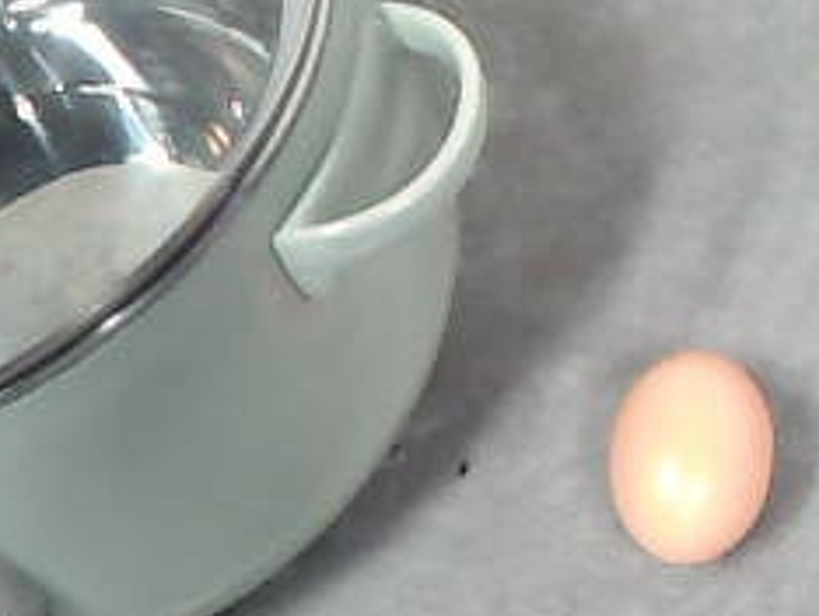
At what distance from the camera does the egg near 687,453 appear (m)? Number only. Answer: 0.396
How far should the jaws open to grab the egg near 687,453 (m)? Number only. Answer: 0.041
